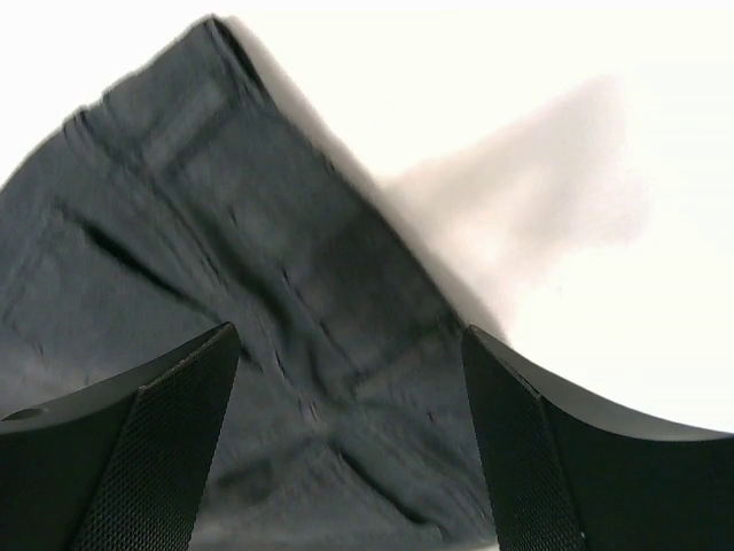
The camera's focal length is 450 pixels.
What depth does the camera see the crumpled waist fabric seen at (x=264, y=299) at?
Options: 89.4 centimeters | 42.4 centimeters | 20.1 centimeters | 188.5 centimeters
20.1 centimeters
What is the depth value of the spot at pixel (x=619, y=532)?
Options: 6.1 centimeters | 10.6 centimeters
6.1 centimeters
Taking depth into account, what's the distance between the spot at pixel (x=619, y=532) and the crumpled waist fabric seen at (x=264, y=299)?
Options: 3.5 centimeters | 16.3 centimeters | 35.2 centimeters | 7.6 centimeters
16.3 centimeters
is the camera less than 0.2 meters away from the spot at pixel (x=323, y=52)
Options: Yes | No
Yes
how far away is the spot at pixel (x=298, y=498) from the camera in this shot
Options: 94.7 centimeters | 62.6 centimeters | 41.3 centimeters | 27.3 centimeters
27.3 centimeters
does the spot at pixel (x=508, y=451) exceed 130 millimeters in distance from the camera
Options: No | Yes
No
